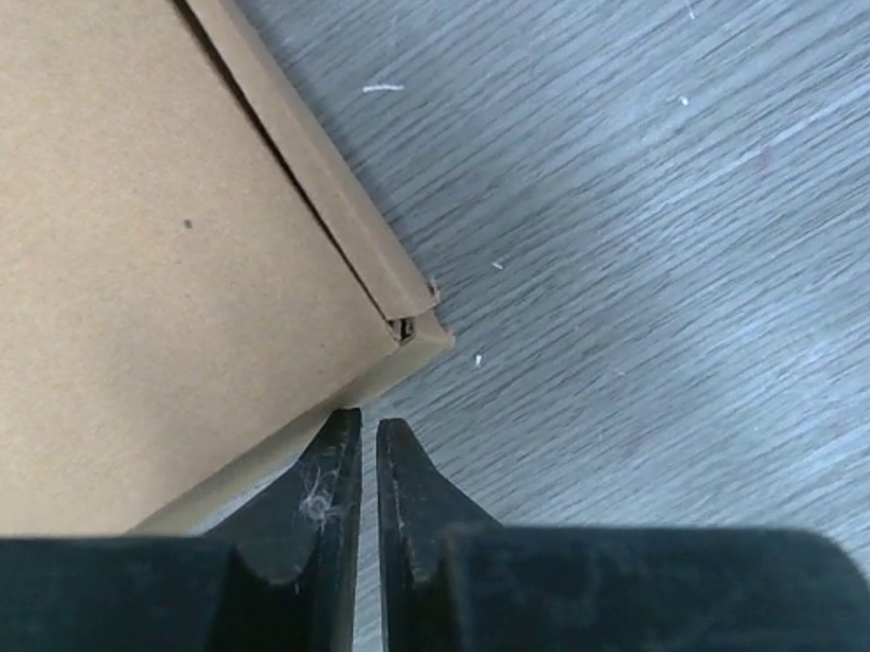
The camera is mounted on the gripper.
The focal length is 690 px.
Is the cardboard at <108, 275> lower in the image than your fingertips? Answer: No
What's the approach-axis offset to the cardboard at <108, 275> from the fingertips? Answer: 0.034 m
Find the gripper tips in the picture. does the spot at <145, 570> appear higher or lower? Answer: Lower
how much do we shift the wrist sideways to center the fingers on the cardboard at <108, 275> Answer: Left by 0.060 m
